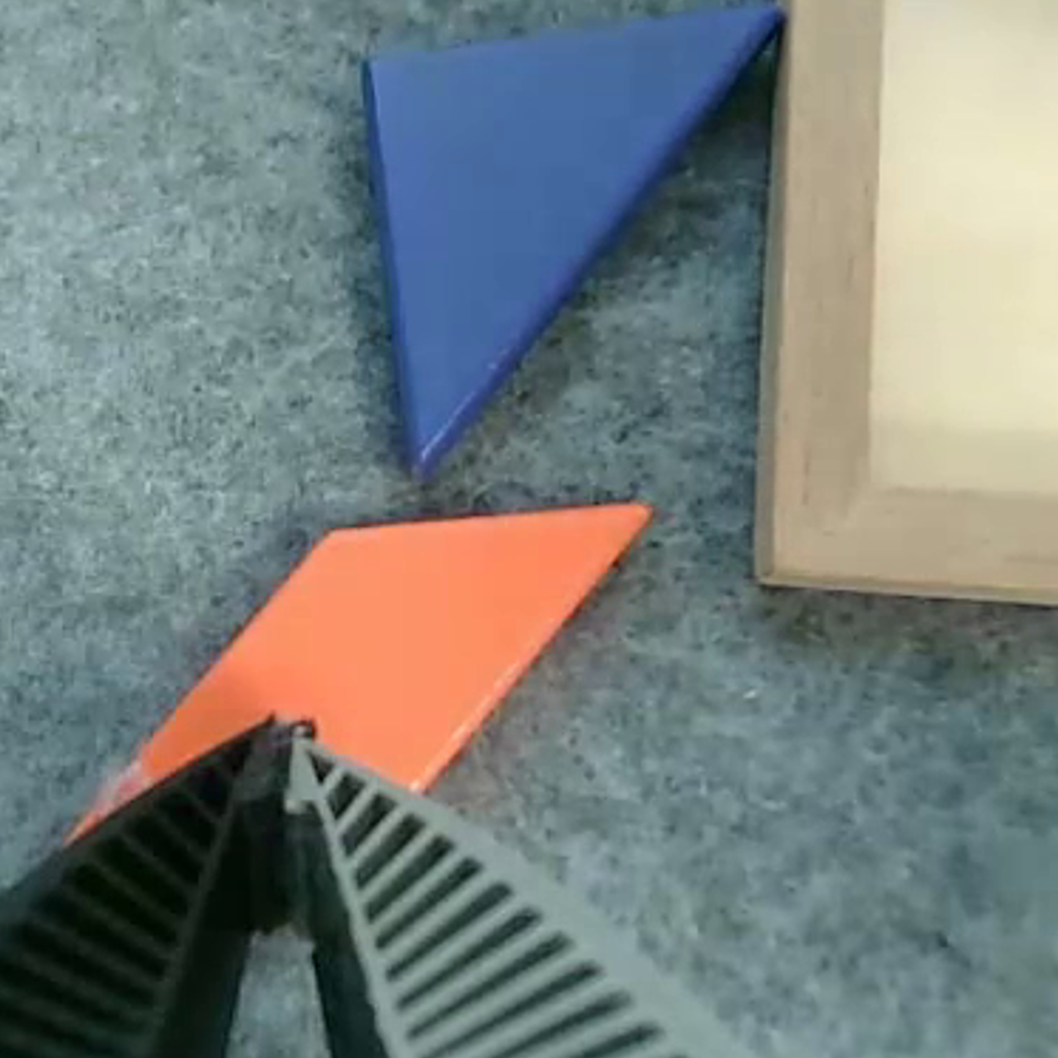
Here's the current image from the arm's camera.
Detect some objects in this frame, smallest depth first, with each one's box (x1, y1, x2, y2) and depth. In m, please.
- orange parallelogram block: [82, 505, 650, 828], 0.131 m
- blue triangle block: [363, 3, 780, 477], 0.139 m

